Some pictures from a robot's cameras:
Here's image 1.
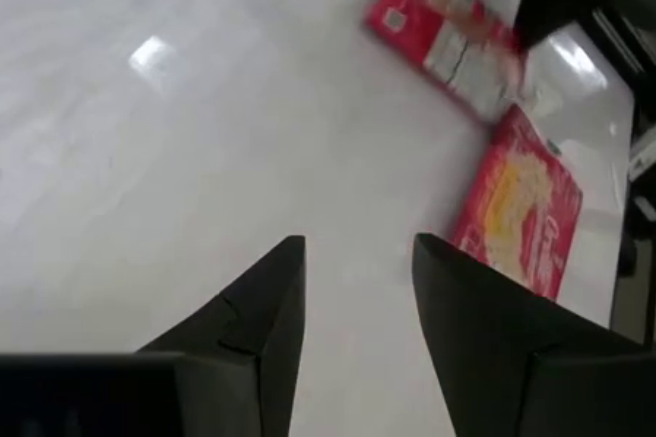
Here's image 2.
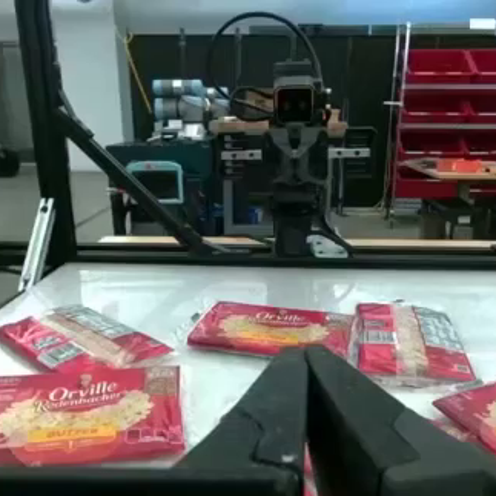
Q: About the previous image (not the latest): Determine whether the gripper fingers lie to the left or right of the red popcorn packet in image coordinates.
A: Left.
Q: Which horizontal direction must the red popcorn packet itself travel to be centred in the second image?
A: Right.
